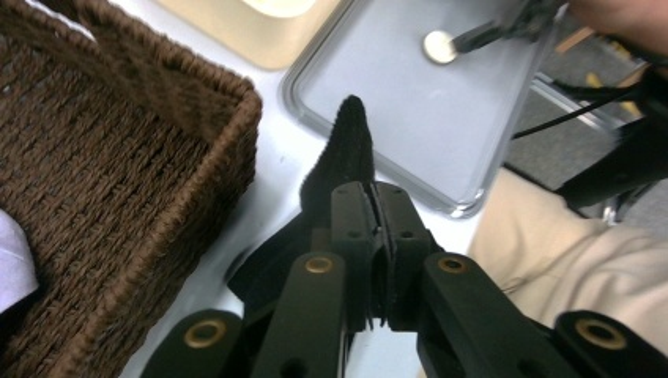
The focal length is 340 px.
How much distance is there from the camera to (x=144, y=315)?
198 millimetres

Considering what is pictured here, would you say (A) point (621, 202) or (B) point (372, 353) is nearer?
(B) point (372, 353)

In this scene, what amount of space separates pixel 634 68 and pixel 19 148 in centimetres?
184.5

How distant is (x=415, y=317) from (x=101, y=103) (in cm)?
26.7

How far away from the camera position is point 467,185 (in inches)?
11.99

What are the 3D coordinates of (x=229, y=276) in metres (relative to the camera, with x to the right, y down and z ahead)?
(-0.075, 0.062, 0.243)

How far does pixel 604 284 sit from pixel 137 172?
1.522 feet

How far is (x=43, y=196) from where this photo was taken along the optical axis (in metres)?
0.224

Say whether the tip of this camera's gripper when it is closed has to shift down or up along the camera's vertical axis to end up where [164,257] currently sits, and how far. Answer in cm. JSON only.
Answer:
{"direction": "down", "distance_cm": 2.1}

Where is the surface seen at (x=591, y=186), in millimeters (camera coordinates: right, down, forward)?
(401, -4, 528)

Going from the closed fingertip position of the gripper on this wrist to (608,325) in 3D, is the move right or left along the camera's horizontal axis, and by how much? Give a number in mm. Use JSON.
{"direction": "right", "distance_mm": 36}

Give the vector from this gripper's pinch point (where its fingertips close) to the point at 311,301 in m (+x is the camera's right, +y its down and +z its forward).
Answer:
(-0.014, 0.013, -0.053)

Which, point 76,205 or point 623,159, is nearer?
point 76,205

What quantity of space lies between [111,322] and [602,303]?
0.437m

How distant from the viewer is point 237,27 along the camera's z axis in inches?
9.88

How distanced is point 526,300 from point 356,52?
1.128 feet

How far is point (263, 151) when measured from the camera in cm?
27.0

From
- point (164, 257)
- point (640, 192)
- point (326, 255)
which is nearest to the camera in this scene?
point (326, 255)

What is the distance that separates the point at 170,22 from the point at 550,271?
47.9cm

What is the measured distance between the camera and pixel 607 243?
40.8 centimetres

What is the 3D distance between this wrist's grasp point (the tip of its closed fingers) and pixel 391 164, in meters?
0.185

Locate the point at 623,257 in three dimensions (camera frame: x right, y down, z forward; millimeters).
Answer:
(330, 78, 387)

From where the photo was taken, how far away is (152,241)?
13.1 centimetres

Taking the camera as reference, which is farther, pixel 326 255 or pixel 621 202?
pixel 621 202

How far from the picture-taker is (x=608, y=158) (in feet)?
1.621

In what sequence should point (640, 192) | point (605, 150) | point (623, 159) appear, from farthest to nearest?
point (605, 150) → point (640, 192) → point (623, 159)

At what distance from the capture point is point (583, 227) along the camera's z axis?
43.4 cm
